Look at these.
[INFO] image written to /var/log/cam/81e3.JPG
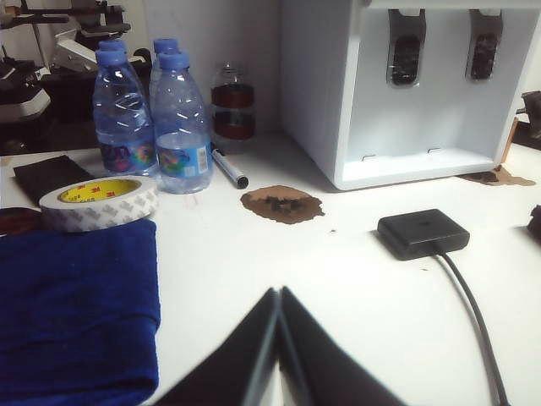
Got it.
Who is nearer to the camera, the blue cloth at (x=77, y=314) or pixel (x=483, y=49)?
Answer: The blue cloth at (x=77, y=314), by the look of it.
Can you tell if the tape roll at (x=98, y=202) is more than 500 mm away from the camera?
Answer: nope
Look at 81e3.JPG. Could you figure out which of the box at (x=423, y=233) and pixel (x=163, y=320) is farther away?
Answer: The box at (x=423, y=233) is farther.
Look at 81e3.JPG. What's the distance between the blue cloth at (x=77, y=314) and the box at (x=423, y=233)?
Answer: About 302 mm, straight-line.
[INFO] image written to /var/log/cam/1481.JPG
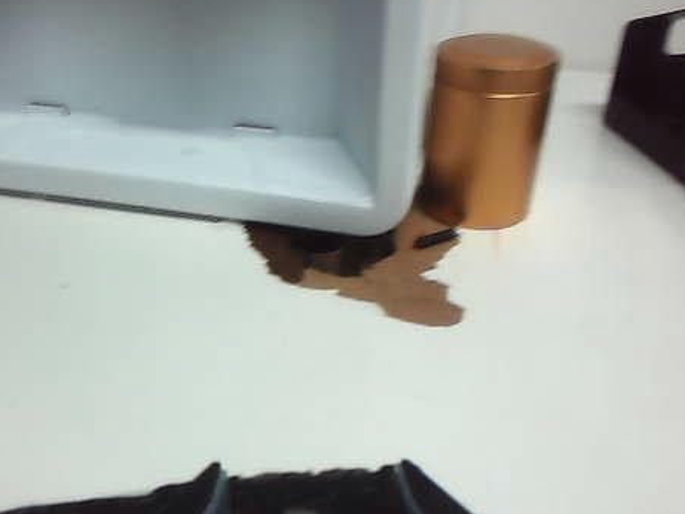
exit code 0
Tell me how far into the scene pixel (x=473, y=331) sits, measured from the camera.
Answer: The camera is 229 mm from pixel (x=473, y=331).
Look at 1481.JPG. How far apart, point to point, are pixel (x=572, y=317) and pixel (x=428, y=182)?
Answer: ~81 mm
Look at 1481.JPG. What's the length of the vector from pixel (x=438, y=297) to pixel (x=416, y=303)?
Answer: My estimate is 9 mm.
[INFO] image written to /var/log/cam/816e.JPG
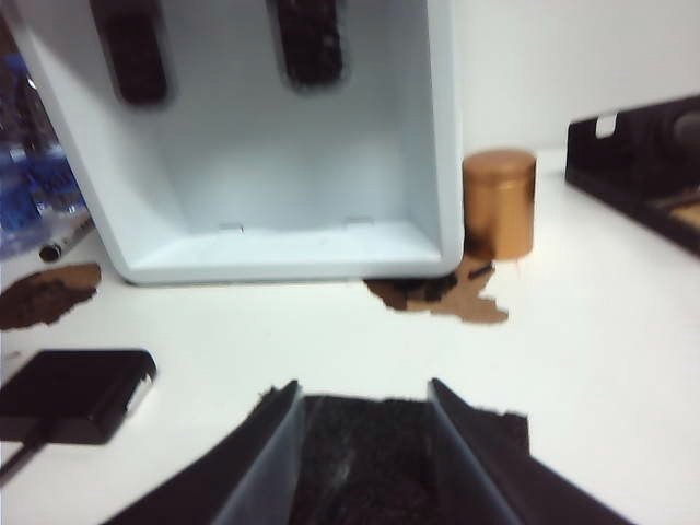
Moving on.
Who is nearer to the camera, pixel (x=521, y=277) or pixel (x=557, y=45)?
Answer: Going with pixel (x=521, y=277).
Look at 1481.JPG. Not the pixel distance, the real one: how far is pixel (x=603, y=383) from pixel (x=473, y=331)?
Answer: Looks like 41 mm.
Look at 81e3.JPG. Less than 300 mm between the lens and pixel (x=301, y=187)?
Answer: nope
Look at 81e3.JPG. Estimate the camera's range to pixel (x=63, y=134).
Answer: Estimated at 2688 mm.
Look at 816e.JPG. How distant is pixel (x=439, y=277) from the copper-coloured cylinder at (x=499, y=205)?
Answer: ~59 mm
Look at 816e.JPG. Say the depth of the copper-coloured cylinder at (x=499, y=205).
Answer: About 314 mm from the camera.
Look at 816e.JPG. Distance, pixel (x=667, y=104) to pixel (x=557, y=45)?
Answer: Straight line: 156 mm.
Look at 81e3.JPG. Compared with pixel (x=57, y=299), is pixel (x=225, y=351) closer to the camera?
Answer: yep
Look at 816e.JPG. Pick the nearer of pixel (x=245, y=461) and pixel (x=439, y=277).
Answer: Should be pixel (x=245, y=461).
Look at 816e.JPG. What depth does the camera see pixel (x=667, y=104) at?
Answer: 337 mm or so.
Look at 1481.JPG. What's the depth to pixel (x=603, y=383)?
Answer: Maybe 211 mm.
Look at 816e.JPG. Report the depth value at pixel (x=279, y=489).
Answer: Its depth is about 85 mm.
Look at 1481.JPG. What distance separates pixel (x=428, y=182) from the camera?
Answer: It's 286 mm away.
